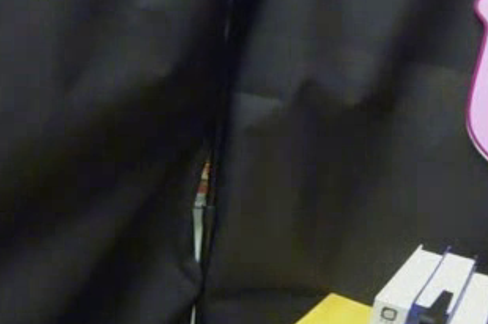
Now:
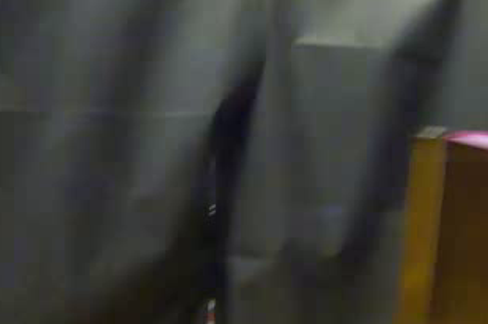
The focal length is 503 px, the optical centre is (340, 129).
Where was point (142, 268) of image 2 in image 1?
[138, 98]
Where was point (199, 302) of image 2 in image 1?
[194, 148]
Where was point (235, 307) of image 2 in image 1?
[236, 152]
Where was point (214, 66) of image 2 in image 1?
out of view
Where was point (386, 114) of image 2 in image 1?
out of view
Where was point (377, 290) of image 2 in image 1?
[393, 158]
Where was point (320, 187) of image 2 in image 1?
[348, 35]
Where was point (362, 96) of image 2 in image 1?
out of view
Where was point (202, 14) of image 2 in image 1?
out of view
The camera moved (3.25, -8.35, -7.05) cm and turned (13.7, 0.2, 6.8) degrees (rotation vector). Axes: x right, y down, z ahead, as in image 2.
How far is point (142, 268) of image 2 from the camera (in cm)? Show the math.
In image 1: (138, 98)
Lens distortion: too large to triangulate
Estimated depth: about 55.0 cm
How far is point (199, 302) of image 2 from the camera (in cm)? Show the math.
In image 1: (194, 148)
Lens distortion: too large to triangulate
Estimated depth: about 67.4 cm
